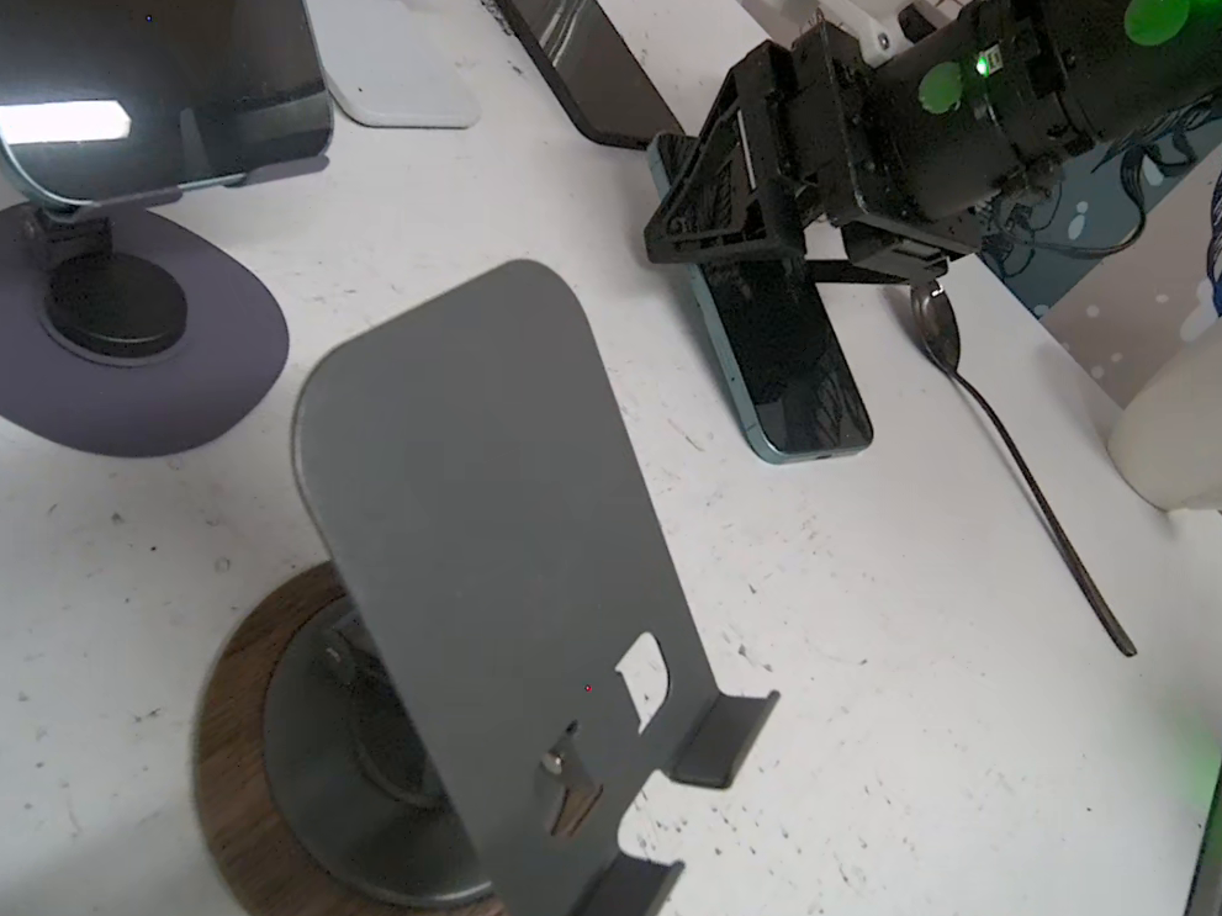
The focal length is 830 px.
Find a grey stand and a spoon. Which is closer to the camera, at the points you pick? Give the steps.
Grey stand: at (466, 456), depth ≈ 12.8 cm
Spoon: at (935, 312), depth ≈ 45.4 cm
Depths: 12.8 < 45.4
Answer: grey stand
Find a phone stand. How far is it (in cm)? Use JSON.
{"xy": [96, 322], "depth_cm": 21.1}
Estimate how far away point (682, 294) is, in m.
0.37
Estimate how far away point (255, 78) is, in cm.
18.1
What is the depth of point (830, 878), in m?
0.23
